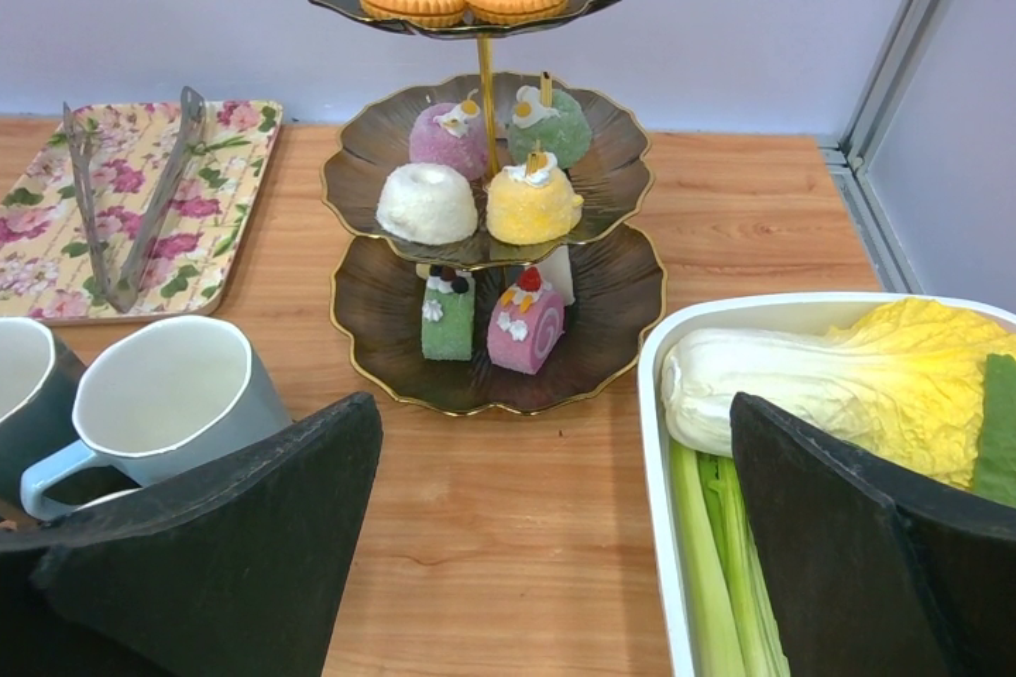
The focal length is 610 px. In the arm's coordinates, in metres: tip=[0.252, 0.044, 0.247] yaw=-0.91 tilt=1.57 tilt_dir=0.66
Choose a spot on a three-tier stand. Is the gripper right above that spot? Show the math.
Three-tier stand: pixel (617, 271)
Spot straight below the gripper: (539, 644)
Gap right in the image ~ 0.055 m
Gap up in the image ~ 0.266 m
Image right, in the arm's axes = (cos(yaw), sin(yaw)) = (cos(-0.91), sin(-0.91)) = (0.614, -0.790)
Image up, in the arm's axes = (-sin(yaw), cos(yaw)) = (0.790, 0.614)
Move = gap right * image right + gap up * image up = 0.055 * (0.614, -0.790) + 0.266 * (0.790, 0.614) = (0.244, 0.120) m
Target = tip + move = (0.252, 0.044) + (0.244, 0.120) = (0.496, 0.164) m
Length of the move = sqrt(0.244**2 + 0.120**2) = 0.272 m
Lined up (within 0.02 m)? 0.272 >= 0.02, so no
